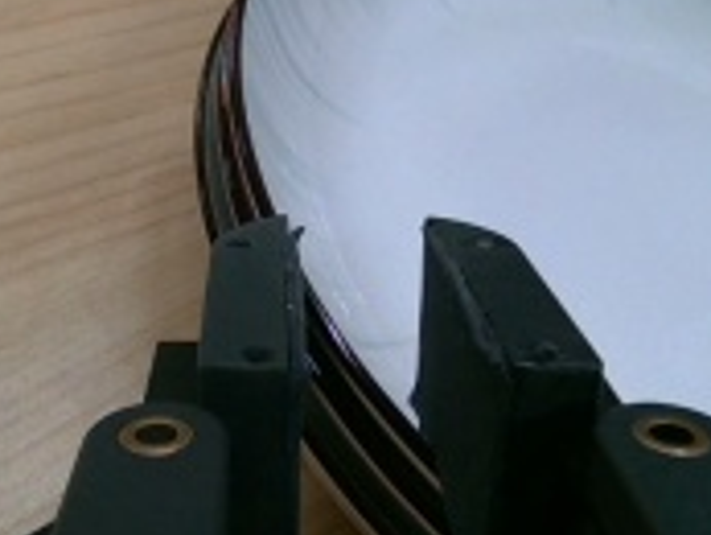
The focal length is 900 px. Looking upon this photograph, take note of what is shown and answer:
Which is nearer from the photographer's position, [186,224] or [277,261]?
[277,261]

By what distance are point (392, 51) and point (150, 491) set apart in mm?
128

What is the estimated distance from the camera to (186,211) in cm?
16.7

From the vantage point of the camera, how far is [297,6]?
154mm

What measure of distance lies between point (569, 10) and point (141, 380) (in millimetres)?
127

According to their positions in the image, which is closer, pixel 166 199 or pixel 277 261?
pixel 277 261

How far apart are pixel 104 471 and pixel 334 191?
91 millimetres

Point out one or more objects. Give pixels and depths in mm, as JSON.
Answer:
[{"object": "stacked rims", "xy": [232, 146], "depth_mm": 109}]

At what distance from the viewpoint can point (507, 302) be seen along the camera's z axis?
83 millimetres

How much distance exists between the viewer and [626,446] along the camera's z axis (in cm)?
7.0

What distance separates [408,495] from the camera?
0.09 metres

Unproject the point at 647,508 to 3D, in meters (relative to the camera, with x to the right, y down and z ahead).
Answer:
(0.020, 0.017, 0.064)

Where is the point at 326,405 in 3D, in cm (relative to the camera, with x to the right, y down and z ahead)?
(-0.3, 1.4, 9.3)

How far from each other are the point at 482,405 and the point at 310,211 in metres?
0.07

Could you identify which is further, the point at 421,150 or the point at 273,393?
the point at 421,150

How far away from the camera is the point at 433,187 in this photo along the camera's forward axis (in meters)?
0.17

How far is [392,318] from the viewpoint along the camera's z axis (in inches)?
5.47

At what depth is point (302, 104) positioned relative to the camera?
15.1 cm
